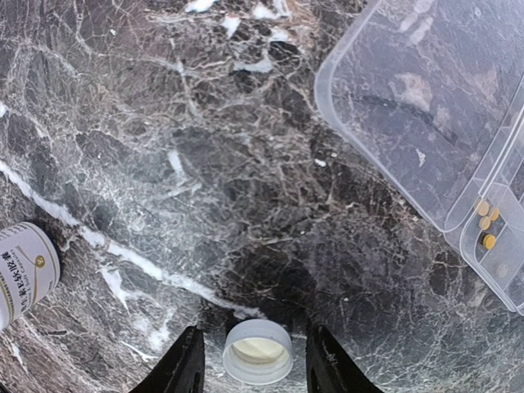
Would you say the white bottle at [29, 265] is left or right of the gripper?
left

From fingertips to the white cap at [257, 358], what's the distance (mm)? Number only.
7

